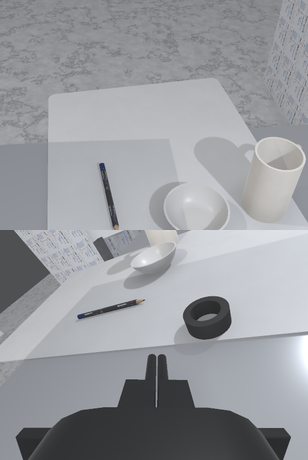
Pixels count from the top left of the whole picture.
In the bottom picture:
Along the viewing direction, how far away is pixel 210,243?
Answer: 33.6 cm
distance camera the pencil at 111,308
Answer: 30.5 cm
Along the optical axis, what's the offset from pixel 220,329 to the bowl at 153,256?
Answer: 20.0 cm
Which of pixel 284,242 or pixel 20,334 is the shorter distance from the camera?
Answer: Pixel 284,242
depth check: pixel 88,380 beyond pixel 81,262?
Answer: Nope
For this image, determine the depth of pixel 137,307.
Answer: 28.3 cm
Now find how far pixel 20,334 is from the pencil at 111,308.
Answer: 25.1 cm
